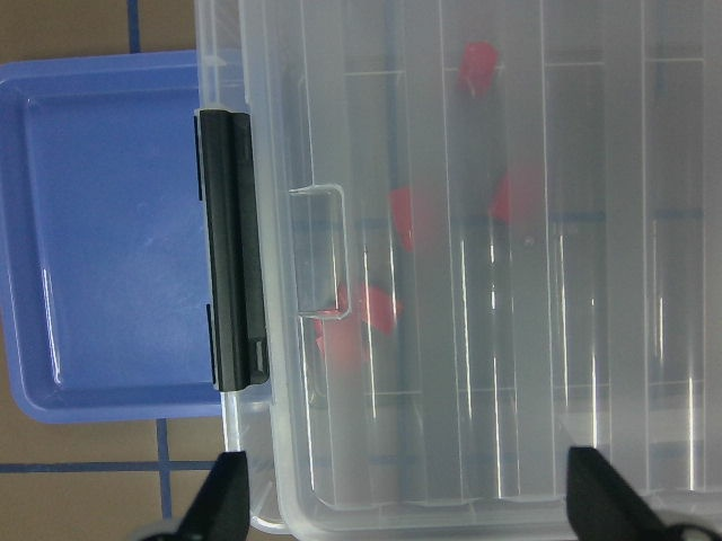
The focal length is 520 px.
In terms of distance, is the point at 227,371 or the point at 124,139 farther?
the point at 124,139

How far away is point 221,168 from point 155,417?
11.49 inches

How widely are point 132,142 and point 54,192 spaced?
0.293 ft

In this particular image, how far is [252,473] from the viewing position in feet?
1.070

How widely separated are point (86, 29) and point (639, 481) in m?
0.559

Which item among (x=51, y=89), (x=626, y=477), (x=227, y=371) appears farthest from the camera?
(x=51, y=89)

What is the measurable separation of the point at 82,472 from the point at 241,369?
1.058 feet

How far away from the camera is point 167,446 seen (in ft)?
1.700

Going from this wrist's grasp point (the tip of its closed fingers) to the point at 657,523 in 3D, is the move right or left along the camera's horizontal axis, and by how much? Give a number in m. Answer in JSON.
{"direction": "right", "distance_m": 0.049}

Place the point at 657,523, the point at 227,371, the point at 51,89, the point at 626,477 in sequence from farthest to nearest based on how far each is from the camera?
1. the point at 51,89
2. the point at 227,371
3. the point at 626,477
4. the point at 657,523

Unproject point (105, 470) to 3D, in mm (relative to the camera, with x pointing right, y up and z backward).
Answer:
(-259, -198, -523)

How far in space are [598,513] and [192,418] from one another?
0.457m

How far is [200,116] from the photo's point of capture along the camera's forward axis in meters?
0.313

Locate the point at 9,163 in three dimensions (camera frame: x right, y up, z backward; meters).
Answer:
(-0.324, 0.099, -0.477)

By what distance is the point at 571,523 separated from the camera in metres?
0.144

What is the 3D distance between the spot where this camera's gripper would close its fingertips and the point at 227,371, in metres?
0.185

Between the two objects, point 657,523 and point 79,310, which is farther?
point 79,310

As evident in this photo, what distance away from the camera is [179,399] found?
0.497 meters

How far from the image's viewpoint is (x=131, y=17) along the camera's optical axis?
47.9 cm

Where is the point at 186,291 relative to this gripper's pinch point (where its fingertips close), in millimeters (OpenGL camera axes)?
(-182, 40, -340)

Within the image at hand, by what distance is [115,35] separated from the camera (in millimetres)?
481

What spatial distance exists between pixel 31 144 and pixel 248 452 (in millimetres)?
374

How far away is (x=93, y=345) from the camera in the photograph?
19.98 inches

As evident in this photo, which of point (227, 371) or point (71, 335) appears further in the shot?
point (71, 335)

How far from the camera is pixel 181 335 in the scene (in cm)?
50.5

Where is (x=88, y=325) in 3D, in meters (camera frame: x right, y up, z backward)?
(-0.266, -0.051, -0.505)

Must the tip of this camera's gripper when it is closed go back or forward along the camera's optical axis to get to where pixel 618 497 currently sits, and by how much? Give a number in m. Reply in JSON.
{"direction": "back", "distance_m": 0.044}
